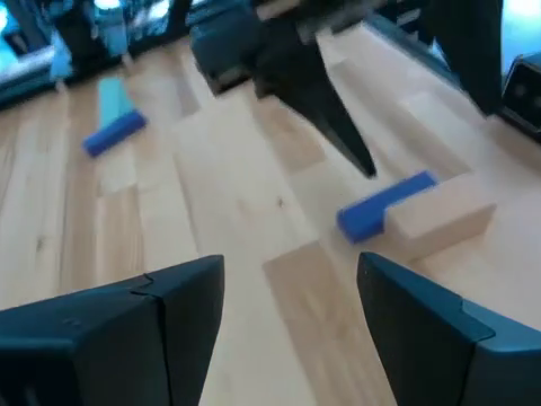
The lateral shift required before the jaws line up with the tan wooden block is 0.106 meters right.
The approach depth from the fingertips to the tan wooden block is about 0.122 meters.
